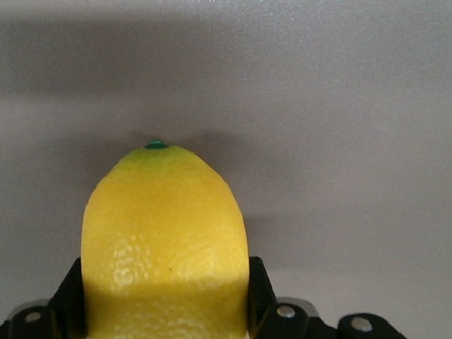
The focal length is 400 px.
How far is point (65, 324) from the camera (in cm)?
12.0
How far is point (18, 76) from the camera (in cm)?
15.2
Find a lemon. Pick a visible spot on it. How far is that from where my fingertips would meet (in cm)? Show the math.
Where the fingertips would meet: pixel (168, 274), depth ≈ 16.4 cm
Lemon: pixel (166, 259), depth ≈ 12.0 cm
Forward = object depth - fingertip depth = 12.0 - 16.4 = -4.4 cm
Right of the fingertips ≈ 0.2 cm
Down from the fingertips ≈ -2.1 cm
Total distance = √(forward² + right² + down²) = √((-4.4)² + 0.2² + (-2.1)²) = 4.9 cm
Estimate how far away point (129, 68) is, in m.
0.154
